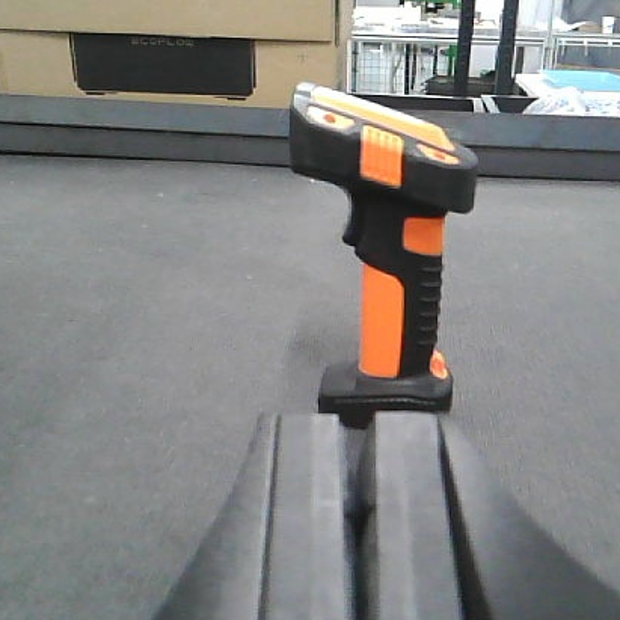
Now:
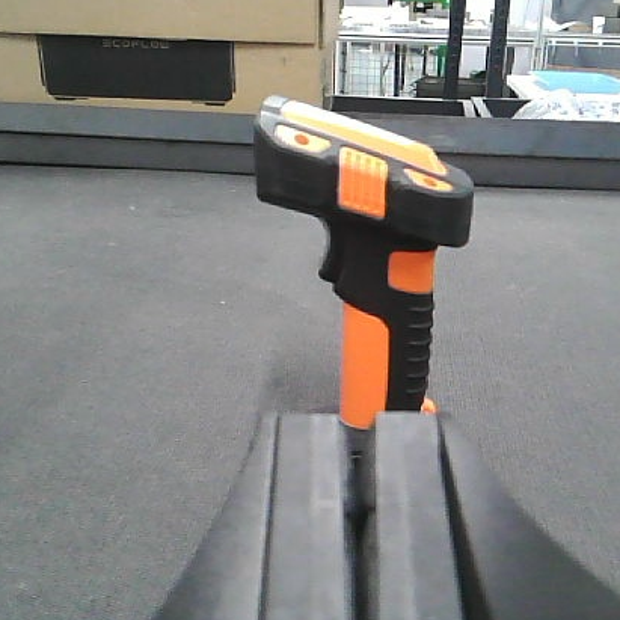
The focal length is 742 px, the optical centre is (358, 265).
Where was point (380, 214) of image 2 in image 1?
[397, 183]
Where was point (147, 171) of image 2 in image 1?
[171, 162]
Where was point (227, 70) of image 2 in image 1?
[247, 66]
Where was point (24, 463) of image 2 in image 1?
[83, 406]
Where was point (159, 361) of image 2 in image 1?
[194, 325]
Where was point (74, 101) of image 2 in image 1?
[104, 96]
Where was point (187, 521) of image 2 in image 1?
[228, 452]
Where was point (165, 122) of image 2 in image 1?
[189, 116]
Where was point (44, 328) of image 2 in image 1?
[89, 297]
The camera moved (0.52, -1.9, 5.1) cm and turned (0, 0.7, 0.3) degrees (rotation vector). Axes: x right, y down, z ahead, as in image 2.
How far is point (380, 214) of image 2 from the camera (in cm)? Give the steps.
Same point in image 1: (397, 183)
Lens distortion: small
Without the rotation = (397, 183) rotated by (0, -0.7, -0.3) degrees = (387, 183)
Parallax in y = 183 - 214 = -31 px
Pixels from centre = 183 - 265 = -82 px
Depth = (focal length × move down - pixels from centre × move ahead) / parallax = (742 × (-1.9) - (-82) × 5.1) / (-31) = (-1409.8 - (-418.2)) / (-31) = -991.6 / (-31) = 32.0 cm
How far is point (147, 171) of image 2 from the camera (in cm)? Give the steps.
Same point in image 1: (171, 162)
Lens distortion: small
Without the rotation = (171, 162) rotated by (0, -0.7, -0.3) degrees = (161, 163)
Parallax in x = 161 - 147 = 14 px
Pixels from centre = 161 - 358 = -197 px
Depth = (focal length × move right - pixels from centre × move ahead) / parallax = (742 × 0.52 - (-197) × 5.1) / 14 = (385.84 - (-1004.7)) / 14 = 1390.54 / 14 = 99.3 cm
